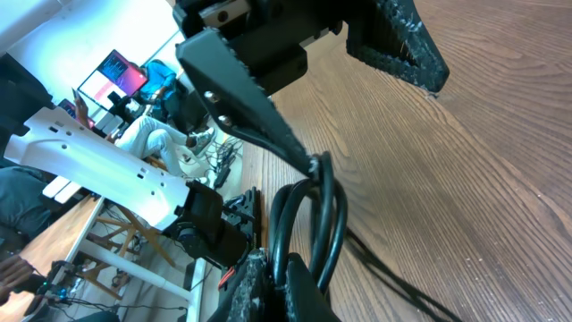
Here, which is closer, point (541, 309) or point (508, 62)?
point (541, 309)

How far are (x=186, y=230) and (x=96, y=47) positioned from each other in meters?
3.56

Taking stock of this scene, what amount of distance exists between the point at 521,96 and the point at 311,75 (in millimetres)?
526

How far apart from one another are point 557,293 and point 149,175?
0.44 meters

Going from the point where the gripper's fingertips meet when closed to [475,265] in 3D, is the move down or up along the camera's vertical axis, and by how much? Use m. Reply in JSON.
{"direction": "down", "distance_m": 0.071}

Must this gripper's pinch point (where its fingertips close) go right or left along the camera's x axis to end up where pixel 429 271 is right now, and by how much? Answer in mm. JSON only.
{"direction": "right", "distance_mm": 157}

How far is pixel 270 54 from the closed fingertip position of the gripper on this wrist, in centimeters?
12.5

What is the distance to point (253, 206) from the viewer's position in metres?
0.56

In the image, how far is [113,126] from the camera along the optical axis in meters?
2.19

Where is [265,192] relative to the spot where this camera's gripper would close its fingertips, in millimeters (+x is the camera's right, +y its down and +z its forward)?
(-36, 34, 503)

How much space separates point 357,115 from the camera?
0.57m

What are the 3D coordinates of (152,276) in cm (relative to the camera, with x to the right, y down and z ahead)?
(-76.3, 68.3, 167.7)

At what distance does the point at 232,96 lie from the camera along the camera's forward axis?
125mm

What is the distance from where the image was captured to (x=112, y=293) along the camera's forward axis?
2.21 meters

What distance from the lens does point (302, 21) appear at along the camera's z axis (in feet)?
0.57

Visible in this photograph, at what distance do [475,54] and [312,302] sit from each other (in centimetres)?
55.2

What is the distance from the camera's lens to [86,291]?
2.30 metres

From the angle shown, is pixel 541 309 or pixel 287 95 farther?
pixel 287 95

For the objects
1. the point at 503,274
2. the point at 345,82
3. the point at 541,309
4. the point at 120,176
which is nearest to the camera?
the point at 541,309

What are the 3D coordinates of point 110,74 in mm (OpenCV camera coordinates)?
(-1344, -658, 2234)

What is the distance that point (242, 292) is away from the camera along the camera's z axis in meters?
0.07

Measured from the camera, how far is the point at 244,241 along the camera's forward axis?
0.47m

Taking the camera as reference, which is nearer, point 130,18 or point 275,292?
point 275,292

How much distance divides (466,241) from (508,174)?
0.299 ft

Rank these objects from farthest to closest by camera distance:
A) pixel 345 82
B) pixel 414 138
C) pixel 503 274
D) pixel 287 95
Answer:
pixel 287 95 > pixel 345 82 > pixel 414 138 > pixel 503 274

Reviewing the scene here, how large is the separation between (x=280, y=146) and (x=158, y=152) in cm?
205.7

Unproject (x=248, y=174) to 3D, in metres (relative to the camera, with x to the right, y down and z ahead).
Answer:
(-0.085, 0.037, 0.692)
